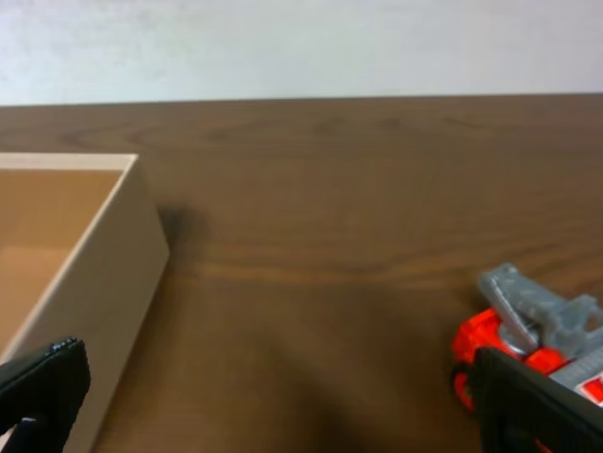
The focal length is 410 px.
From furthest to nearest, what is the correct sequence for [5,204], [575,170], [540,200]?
[575,170]
[540,200]
[5,204]

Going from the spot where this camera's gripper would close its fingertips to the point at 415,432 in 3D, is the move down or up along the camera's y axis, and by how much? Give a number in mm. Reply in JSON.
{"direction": "down", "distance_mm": 86}

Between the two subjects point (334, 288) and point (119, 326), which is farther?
point (334, 288)

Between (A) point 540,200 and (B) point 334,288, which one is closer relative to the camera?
(B) point 334,288

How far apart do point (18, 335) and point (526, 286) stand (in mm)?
252

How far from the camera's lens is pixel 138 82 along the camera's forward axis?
22.44 inches

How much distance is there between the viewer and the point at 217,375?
0.884 feet

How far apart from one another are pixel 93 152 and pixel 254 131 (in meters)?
0.201

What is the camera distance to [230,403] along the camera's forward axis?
0.839ft

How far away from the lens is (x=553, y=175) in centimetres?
43.4

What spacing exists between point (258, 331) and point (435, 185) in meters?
0.242

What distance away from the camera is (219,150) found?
1.584 ft

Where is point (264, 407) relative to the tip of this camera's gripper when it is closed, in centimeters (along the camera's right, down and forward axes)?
(-1.7, 7.8, 15.9)

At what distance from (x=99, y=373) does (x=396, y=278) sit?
22.3 centimetres

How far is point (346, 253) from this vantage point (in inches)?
13.94

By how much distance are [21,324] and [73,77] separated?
1.351 ft

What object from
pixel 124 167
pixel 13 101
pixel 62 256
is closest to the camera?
pixel 124 167

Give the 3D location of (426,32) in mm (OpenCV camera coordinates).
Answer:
(158, -246, 524)

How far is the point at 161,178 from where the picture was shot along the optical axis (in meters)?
0.442

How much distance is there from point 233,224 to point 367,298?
0.476 feet

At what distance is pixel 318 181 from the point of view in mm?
433

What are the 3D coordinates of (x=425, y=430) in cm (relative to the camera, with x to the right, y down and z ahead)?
(7.2, 12.0, 24.4)

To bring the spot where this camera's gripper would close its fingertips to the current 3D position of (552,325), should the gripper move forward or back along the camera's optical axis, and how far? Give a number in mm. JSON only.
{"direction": "forward", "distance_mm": 110}

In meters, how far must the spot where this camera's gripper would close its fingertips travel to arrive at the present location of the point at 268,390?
0.183

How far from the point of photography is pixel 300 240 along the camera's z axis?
365 mm

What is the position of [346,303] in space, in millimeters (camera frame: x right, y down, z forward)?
(33, 59, 313)
